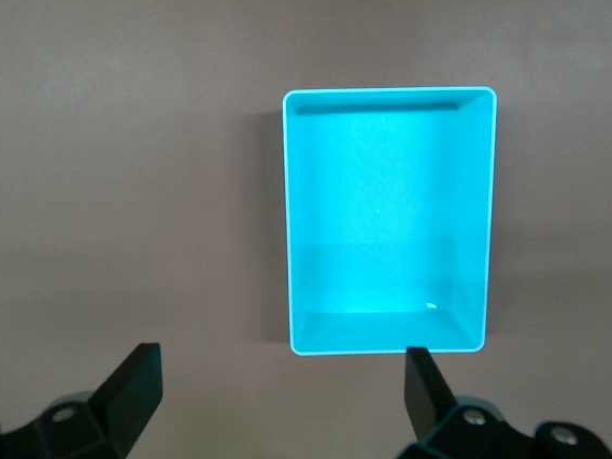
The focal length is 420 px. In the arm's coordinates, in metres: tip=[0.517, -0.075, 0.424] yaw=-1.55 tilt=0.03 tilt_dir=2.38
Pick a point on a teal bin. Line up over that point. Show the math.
Teal bin: pixel (389, 166)
Spot straight below the gripper: (310, 205)
Offset right in the picture ≈ 0.109 m
Offset up in the picture ≈ 0.053 m
Picture right, in the arm's axes = (cos(yaw), sin(yaw)) = (cos(-1.55), sin(-1.55)) = (0.021, -1.000)
Picture up, in the arm's axes = (-sin(yaw), cos(yaw)) = (1.000, 0.021)
Move = offset right × picture right + offset up × picture up = 0.109 × (0.021, -1.000) + 0.053 × (1.000, 0.021) = (0.055, -0.108) m
Goal = tip + move = (0.517, -0.075) + (0.055, -0.108) = (0.572, -0.183) m
Distance to move = √(0.055² + (-0.108)²) = 0.121 m
Lined up to begin with (within 0.02 m)? 0.121 ≥ 0.02, so no
